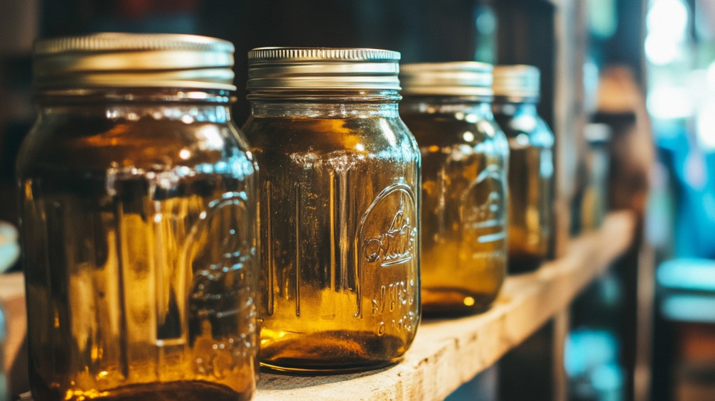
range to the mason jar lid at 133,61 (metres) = 0.409
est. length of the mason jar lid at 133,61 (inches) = 2.8
